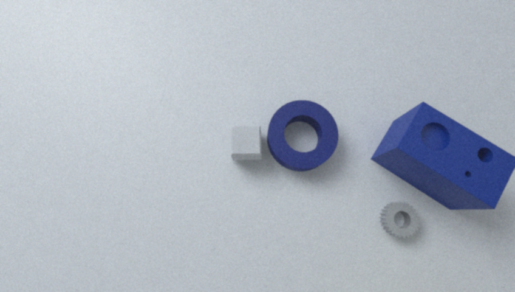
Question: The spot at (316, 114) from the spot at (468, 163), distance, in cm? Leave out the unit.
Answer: 12

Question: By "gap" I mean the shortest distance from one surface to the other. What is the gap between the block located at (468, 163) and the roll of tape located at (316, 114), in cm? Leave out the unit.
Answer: 4

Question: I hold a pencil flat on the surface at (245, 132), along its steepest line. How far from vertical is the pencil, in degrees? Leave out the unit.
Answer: 90

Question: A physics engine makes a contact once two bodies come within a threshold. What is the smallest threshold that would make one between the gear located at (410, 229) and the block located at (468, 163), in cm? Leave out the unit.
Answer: 2

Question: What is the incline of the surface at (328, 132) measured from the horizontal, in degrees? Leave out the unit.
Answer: 0

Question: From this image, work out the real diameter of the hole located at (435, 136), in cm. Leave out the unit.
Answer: 2

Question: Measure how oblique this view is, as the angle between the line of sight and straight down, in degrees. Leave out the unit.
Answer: 12

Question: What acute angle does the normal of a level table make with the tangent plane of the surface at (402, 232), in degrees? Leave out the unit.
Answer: 89

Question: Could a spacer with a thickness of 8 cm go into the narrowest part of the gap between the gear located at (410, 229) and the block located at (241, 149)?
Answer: Yes.

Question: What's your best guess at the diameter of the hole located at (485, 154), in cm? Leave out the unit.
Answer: 1

